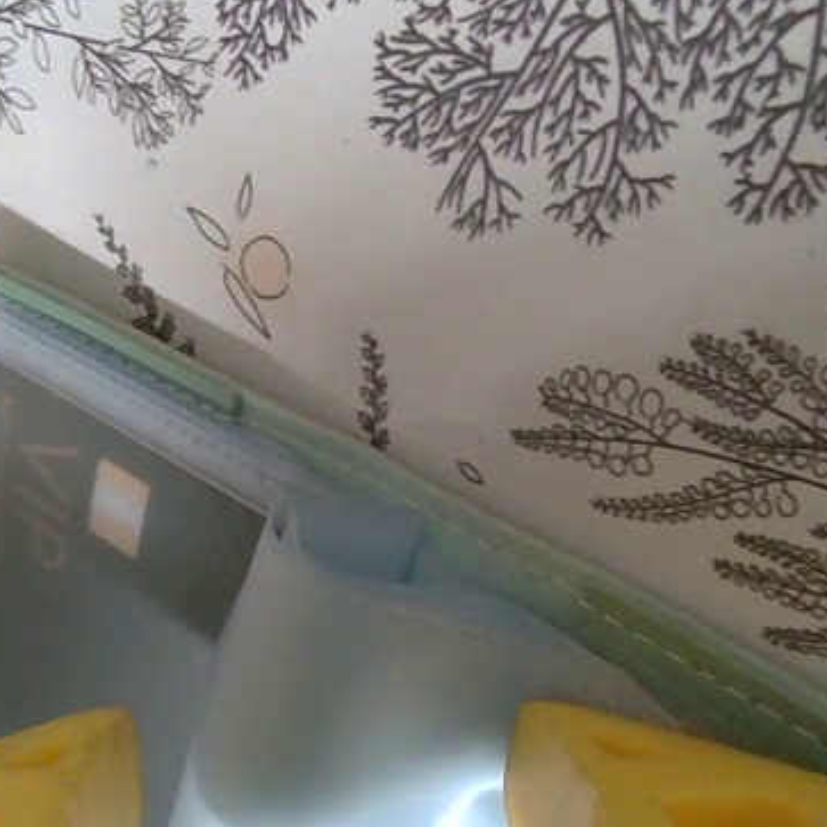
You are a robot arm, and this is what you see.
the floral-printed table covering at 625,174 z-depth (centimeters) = 8
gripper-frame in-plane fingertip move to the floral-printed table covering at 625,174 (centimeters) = 3 right / 6 up
